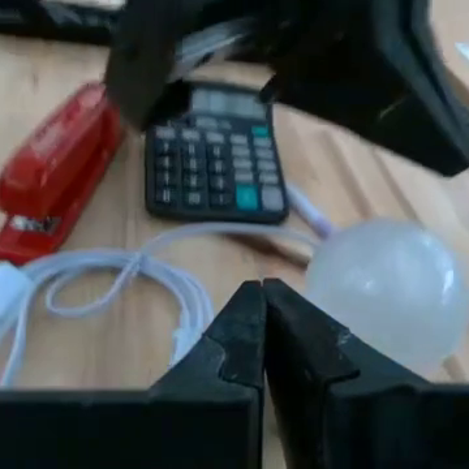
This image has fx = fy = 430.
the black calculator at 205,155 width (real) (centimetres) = 11.6
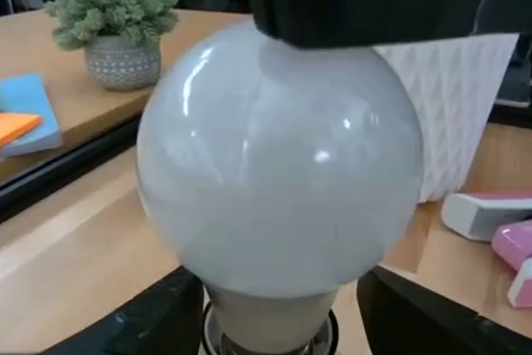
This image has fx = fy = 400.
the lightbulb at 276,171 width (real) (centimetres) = 5.3
